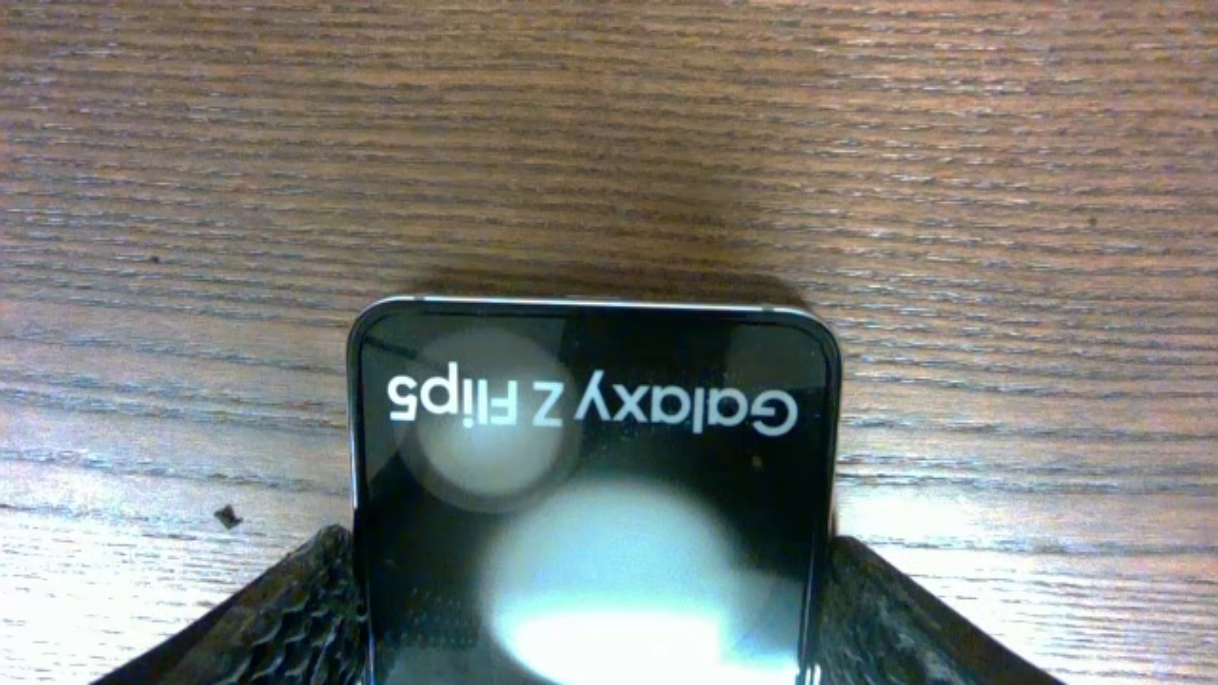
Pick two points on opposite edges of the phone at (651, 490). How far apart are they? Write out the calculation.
True size ~ 6.6 cm
Opposite edges: (354, 490), (830, 490)
Apparent size = 830 - 354 = 476 px
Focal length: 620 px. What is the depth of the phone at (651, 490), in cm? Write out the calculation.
Distance = focal length * true size / apparent size = 620 * 6.6 / 476 = 8.6 cm
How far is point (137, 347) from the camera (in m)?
0.102
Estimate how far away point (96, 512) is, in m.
0.106
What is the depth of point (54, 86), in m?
0.096
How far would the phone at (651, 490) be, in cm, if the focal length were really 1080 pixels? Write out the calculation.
Distance = focal length * true size / apparent size = 1080 * 6.6 / 476 = 15.0 cm
